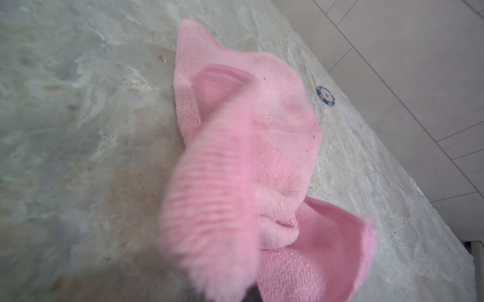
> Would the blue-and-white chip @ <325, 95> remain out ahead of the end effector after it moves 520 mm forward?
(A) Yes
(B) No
(B)
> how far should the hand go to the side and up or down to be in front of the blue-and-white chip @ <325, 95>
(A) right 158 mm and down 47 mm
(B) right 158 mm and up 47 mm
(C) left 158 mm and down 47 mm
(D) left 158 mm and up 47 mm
(B)
